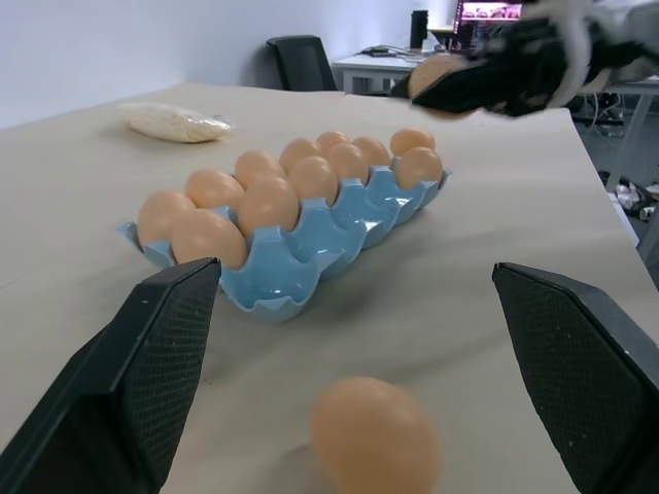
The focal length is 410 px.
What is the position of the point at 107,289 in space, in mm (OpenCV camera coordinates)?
(-140, 26, 256)

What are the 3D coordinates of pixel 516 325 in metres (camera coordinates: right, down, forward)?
(0.043, 0.018, 0.092)

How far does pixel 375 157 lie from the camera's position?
35.5 centimetres

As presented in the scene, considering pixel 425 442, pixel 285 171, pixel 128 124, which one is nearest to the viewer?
pixel 425 442

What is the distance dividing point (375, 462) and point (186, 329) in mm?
82

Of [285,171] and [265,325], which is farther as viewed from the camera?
[285,171]

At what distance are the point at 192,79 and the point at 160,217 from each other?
827 millimetres

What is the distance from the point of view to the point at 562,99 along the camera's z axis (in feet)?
0.881

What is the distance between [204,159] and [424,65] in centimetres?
30.0

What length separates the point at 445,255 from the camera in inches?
11.47

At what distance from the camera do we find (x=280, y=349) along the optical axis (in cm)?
20.9

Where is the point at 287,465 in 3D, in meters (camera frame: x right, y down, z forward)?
(-0.015, 0.084, 0.154)

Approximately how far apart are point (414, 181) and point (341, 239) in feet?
0.350

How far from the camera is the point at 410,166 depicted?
336 millimetres

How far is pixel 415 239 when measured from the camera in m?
0.312

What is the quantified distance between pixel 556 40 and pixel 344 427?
26.5cm

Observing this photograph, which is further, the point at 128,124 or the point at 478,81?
the point at 128,124

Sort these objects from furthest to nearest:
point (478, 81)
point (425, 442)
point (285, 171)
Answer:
1. point (285, 171)
2. point (478, 81)
3. point (425, 442)

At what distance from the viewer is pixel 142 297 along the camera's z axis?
73 mm

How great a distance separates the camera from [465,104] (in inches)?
10.54

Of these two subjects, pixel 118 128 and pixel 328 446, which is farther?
pixel 118 128

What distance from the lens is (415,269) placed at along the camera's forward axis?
27.6 cm

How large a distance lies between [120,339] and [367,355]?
157 millimetres
